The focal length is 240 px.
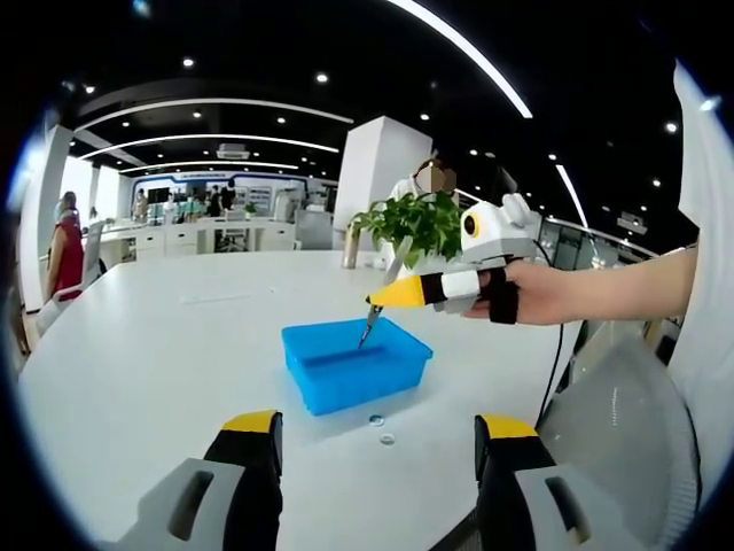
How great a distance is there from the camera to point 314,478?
16.4 cm

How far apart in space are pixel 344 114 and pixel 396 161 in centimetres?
119.3

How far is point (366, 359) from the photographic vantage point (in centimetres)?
35.8

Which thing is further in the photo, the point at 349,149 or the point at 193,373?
the point at 349,149

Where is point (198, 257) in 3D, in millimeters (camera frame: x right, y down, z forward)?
(-770, -172, 793)

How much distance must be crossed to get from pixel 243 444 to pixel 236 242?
4.86 meters

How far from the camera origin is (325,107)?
2617 mm

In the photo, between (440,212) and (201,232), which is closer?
(440,212)

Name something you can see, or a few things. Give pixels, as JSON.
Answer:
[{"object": "counter", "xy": [172, 344]}]

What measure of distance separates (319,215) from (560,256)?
520.8 cm

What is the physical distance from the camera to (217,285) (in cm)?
54.6

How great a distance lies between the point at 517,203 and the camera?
21.3 cm

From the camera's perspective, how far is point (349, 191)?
3231mm

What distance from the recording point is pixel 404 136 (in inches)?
109.19

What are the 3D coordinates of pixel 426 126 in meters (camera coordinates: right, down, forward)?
(0.643, -2.519, 2.858)

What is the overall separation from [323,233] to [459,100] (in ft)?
7.55

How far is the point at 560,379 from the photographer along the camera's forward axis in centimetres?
35.6

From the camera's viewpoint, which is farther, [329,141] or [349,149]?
[329,141]
